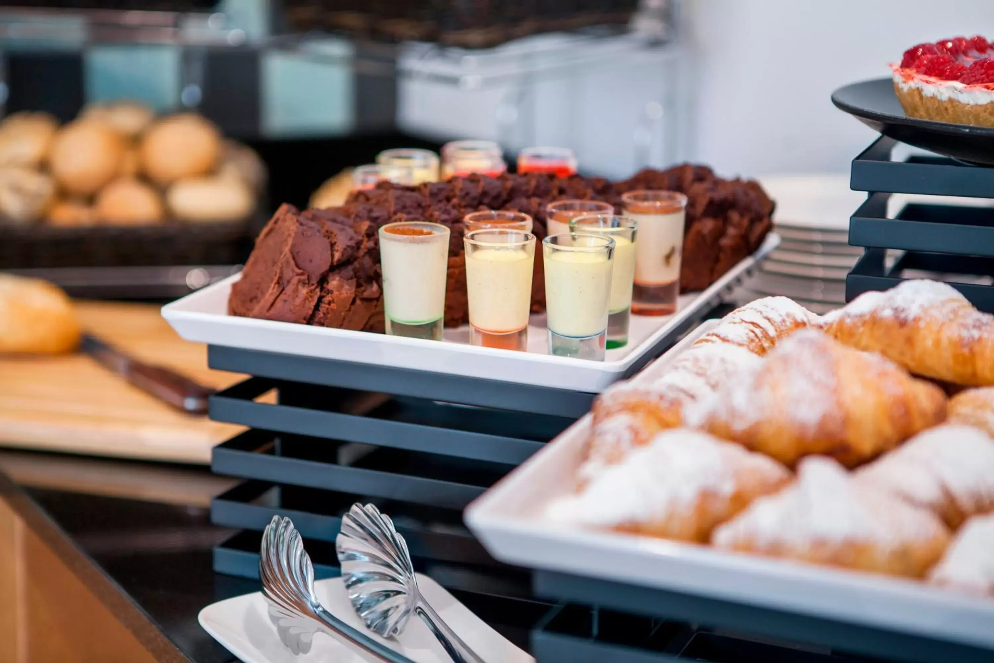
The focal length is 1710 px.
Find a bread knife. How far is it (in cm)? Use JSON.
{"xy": [149, 377], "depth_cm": 131.4}
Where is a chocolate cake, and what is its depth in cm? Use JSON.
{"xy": [347, 240], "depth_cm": 104.9}
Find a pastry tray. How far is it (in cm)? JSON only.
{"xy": [455, 352], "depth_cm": 95.8}
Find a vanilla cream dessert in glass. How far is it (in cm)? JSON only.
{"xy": [618, 271], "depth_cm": 105.8}
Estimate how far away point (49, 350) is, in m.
1.408
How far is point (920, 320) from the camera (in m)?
0.834
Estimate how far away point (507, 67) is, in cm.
177.4
